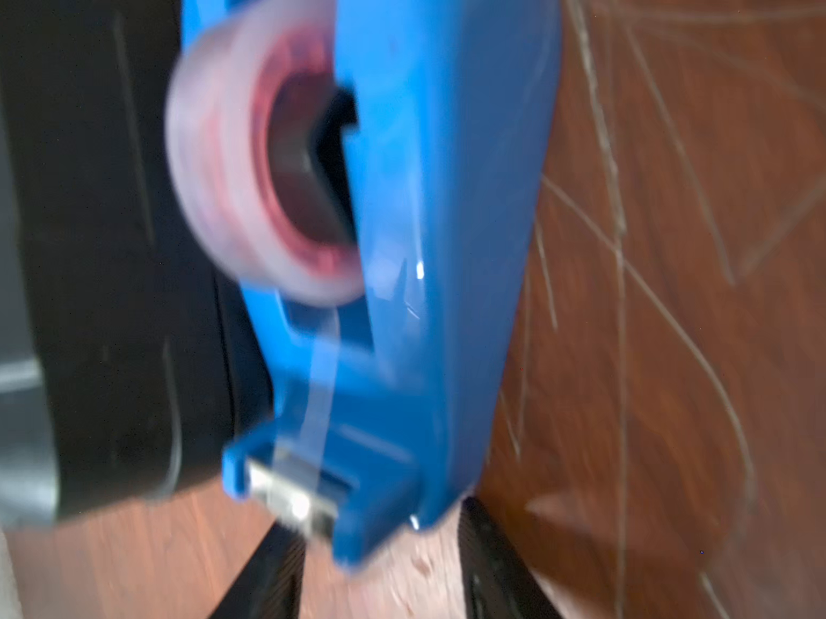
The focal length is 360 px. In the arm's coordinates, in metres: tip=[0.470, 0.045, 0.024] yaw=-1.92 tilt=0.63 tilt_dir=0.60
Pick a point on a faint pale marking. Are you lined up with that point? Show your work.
Faint pale marking: pixel (540, 245)
Spot straight below the gripper: (408, 500)
Error right in the picture: about 0.032 m
Error up in the picture: about 0.067 m
Picture right, in the arm's axes = (cos(yaw), sin(yaw)) = (cos(-1.92), sin(-1.92)) = (-0.342, -0.940)
Picture up, in the arm's axes = (-sin(yaw), cos(yaw)) = (0.940, -0.342)
Move = error right * picture right + error up * picture up = 0.032 * (-0.342, -0.940) + 0.067 * (0.940, -0.342) = (0.052, -0.053) m
Goal = tip + move = (0.470, 0.045) + (0.052, -0.053) = (0.522, -0.008) m
Distance to move = sqrt(0.052^2 + (-0.053)^2) = 0.074 m
Lined up (within 0.02 m)? 0.074 >= 0.02, so no
